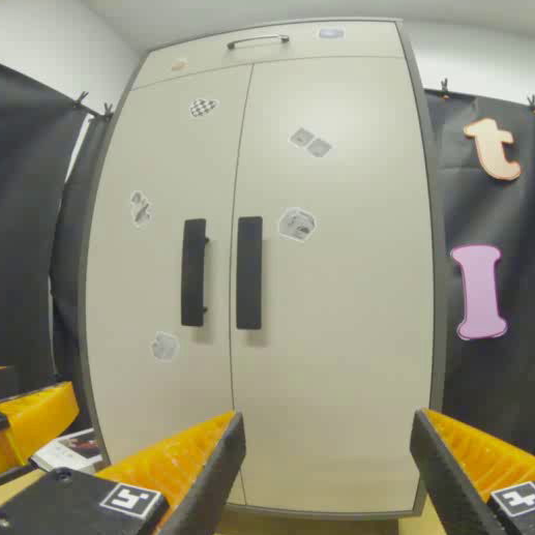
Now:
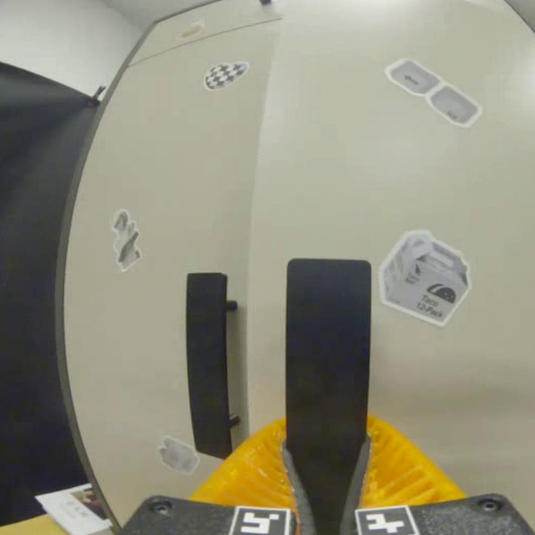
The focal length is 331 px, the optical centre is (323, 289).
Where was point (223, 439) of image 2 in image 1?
[198, 321]
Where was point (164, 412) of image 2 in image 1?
[158, 315]
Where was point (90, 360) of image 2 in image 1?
[106, 289]
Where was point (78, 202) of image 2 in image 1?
[100, 187]
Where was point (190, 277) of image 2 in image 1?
[187, 223]
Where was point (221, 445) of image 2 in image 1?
[197, 326]
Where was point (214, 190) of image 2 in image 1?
[197, 181]
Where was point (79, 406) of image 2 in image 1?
[91, 326]
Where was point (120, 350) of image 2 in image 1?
[131, 278]
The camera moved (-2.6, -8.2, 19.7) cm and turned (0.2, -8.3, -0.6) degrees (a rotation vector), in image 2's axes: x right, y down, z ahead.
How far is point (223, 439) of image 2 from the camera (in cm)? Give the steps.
Same point in image 1: (198, 321)
Lens distortion: too large to triangulate
Depth ≈ 20.0 cm
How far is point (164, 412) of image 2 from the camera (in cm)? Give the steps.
Same point in image 1: (158, 315)
Lens distortion: too large to triangulate
Depth ≈ 24.8 cm
